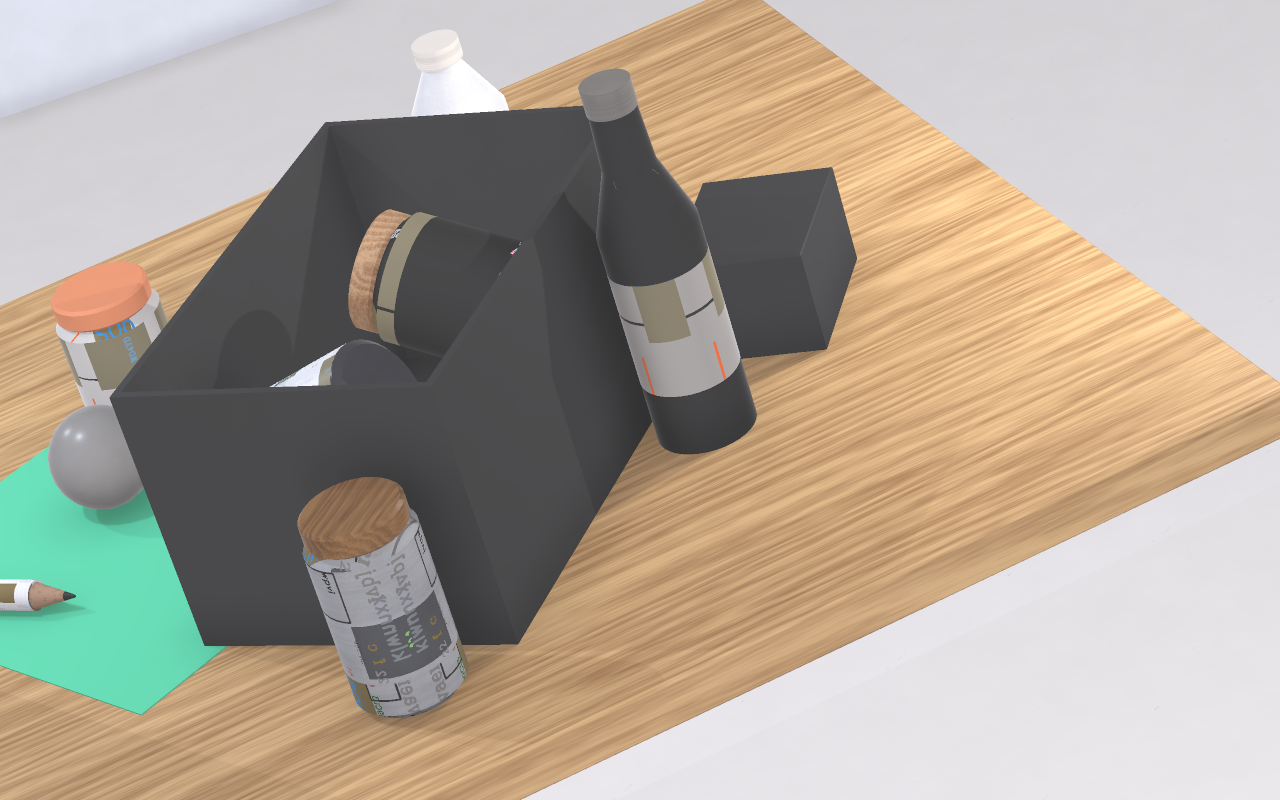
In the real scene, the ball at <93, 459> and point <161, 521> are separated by 0.18 m, point to point.
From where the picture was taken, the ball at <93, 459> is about 2.51 m away.
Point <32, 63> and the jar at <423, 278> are 2.86 m apart.
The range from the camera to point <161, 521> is 2.35 m.
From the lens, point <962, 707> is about 3.60 m away.
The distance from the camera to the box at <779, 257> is 2.46 m.
